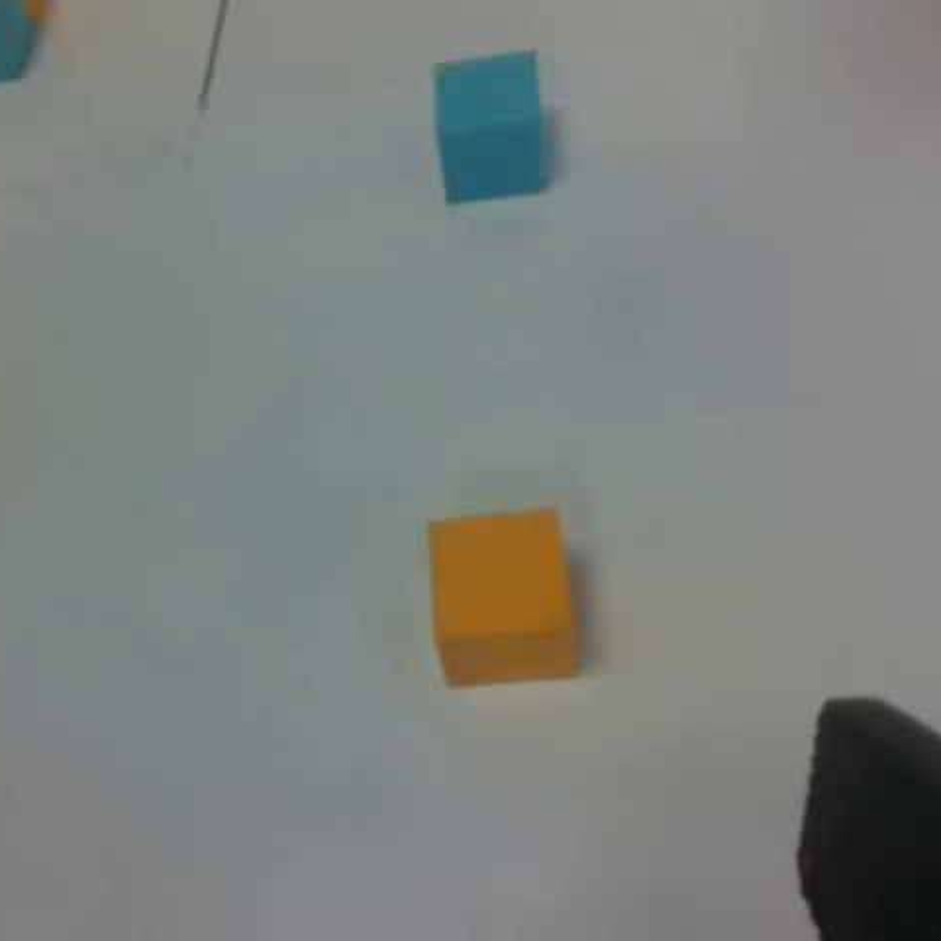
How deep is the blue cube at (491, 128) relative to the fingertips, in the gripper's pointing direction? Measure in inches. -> 14.6 inches.
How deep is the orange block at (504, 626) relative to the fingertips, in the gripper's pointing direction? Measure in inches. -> 7.9 inches.
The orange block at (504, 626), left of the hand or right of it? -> Right.
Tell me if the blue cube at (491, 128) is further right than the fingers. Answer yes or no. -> Yes.
